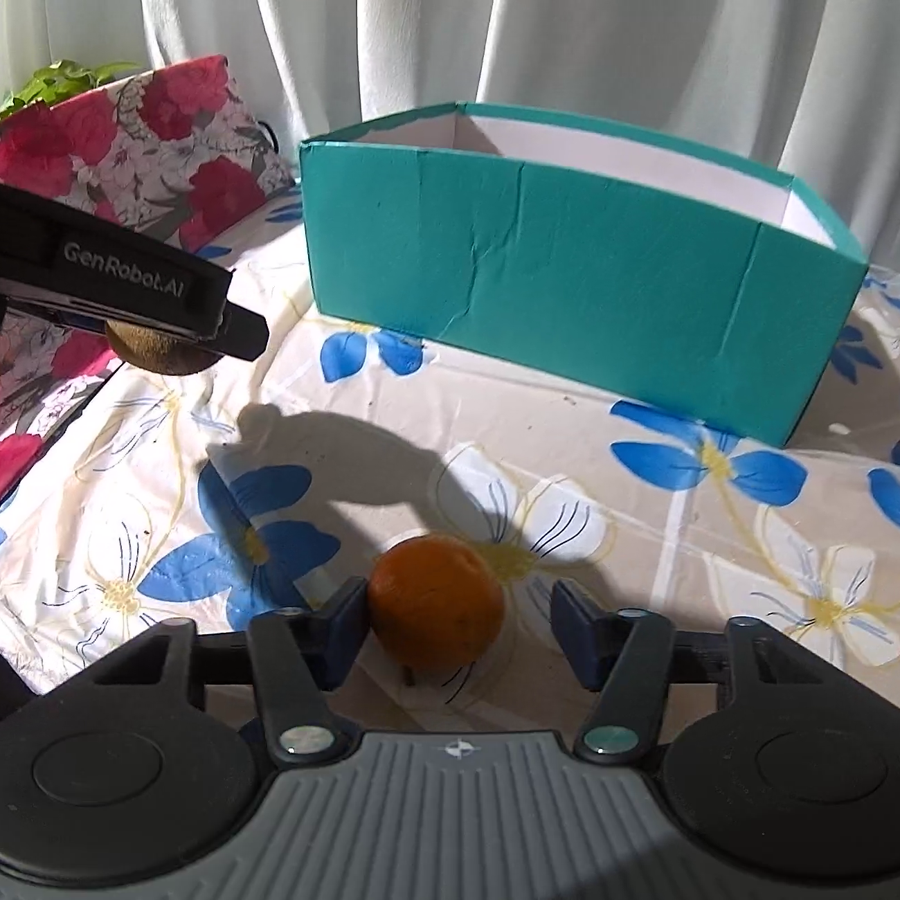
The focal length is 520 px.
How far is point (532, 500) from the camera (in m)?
0.21
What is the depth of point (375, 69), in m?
0.44
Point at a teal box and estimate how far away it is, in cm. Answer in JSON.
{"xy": [556, 277], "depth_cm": 22.6}
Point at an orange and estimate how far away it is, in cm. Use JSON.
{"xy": [435, 602], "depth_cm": 12.0}
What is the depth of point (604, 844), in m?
0.04
